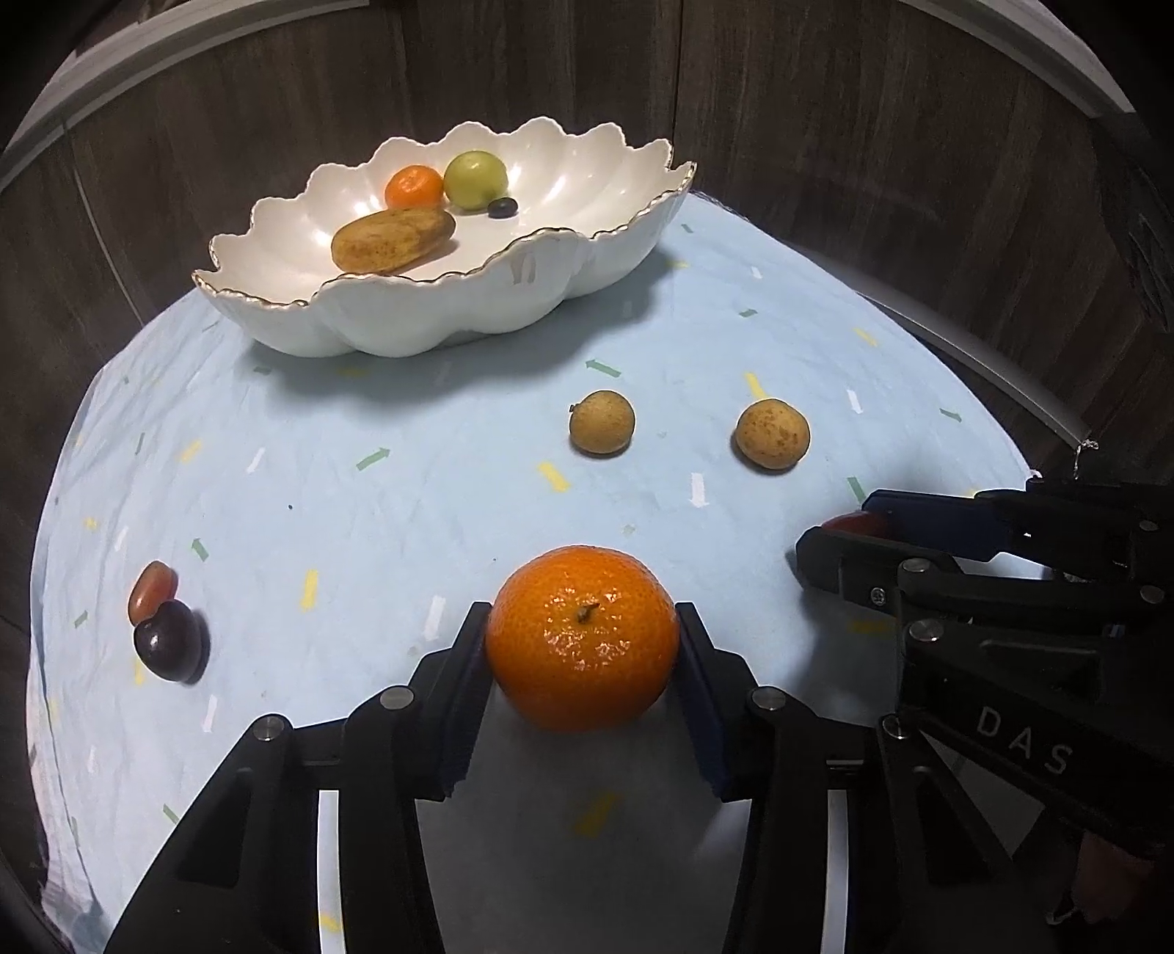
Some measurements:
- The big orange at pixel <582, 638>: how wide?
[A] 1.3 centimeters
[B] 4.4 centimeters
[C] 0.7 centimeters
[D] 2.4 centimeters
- [B] 4.4 centimeters
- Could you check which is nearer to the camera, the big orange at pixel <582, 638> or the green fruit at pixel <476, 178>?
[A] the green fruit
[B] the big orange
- [B] the big orange
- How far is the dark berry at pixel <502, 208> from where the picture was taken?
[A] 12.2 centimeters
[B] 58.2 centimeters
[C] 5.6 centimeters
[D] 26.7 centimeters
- [D] 26.7 centimeters
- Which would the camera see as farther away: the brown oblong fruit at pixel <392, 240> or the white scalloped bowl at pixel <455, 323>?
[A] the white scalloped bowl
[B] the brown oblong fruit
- [B] the brown oblong fruit
